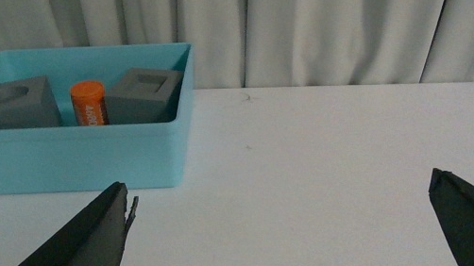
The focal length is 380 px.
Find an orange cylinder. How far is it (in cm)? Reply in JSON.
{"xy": [87, 93], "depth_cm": 51.2}
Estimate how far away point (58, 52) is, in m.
0.61
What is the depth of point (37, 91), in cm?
52.0
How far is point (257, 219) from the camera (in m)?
0.43
